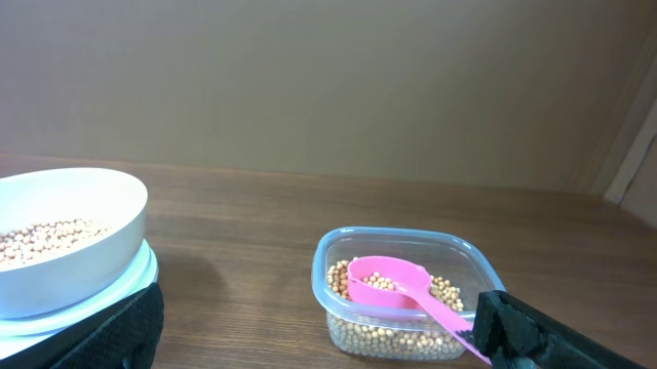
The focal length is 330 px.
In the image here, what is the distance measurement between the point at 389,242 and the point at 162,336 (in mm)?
229

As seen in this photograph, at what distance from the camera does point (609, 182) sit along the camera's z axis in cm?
62.9

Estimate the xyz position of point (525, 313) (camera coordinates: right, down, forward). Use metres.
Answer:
(0.047, 0.030, 0.077)

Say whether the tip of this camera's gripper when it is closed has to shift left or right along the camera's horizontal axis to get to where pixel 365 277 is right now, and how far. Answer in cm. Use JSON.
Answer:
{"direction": "right", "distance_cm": 4.0}

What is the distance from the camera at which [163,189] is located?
1.780ft

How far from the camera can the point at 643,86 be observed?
1.833 feet

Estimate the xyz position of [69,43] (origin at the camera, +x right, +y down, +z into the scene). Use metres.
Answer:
(-0.420, -0.231, 0.541)

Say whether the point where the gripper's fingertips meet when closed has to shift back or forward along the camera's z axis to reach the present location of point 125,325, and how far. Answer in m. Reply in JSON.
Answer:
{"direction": "back", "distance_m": 0.018}

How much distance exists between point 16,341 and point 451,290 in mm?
371

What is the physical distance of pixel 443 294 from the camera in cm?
33.0

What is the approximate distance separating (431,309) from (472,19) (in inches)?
18.61

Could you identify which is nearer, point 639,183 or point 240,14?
point 240,14

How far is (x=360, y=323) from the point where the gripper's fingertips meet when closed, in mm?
165

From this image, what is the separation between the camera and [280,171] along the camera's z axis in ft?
2.09

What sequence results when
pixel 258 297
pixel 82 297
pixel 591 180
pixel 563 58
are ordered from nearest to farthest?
pixel 82 297 < pixel 258 297 < pixel 563 58 < pixel 591 180

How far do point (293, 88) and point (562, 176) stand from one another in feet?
1.76

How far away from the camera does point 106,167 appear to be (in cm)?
59.8

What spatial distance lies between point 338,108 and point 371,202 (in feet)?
0.57

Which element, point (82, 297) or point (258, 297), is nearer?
point (82, 297)

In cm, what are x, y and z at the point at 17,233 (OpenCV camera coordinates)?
(-30.2, 4.9, 32.4)

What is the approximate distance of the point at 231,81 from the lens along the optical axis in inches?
22.24

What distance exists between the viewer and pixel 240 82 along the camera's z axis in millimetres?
566

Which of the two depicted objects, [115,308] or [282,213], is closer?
[115,308]

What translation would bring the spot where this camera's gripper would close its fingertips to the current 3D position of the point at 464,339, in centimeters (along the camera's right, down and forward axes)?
(8.9, 6.5, 11.7)

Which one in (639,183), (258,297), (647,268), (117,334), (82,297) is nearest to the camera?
(117,334)

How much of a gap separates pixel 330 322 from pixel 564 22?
577mm

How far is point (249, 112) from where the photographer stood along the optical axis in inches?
23.14
